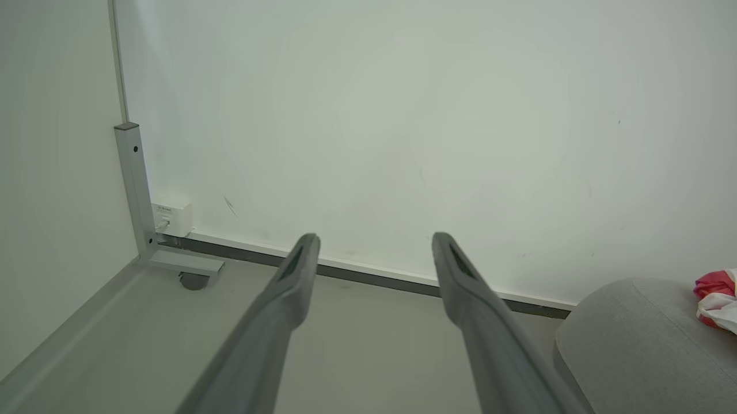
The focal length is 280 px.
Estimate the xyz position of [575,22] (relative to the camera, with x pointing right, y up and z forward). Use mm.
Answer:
(403, 392, 520)

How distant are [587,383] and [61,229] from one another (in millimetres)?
994

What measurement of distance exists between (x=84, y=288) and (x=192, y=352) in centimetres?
22.7

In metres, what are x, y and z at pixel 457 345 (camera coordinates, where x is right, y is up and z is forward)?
(0.227, -0.322, 0.718)

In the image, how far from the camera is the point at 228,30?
543 mm

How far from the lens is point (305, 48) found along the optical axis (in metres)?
0.56

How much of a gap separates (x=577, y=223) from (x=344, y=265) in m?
0.64

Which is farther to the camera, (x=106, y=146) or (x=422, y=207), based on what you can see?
(x=422, y=207)

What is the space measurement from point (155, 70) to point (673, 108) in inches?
45.11

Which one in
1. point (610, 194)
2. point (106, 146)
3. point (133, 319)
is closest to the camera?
point (106, 146)

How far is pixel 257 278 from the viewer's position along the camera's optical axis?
2.490ft

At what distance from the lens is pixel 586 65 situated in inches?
21.88

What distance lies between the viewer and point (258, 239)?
77.8 cm

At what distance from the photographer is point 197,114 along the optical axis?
2.040 ft

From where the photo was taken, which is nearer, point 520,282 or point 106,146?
point 106,146

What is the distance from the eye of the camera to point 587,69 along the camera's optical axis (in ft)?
1.83

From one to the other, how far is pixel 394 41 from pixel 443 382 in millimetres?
734

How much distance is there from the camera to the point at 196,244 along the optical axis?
0.77 m

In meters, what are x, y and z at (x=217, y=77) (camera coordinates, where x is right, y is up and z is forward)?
(-0.325, 0.309, 0.585)

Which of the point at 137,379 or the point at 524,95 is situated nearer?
the point at 137,379

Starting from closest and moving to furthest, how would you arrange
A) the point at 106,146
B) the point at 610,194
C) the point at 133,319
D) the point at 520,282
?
the point at 106,146 → the point at 133,319 → the point at 610,194 → the point at 520,282

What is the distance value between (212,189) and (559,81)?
84.0 cm

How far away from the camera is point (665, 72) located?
551mm
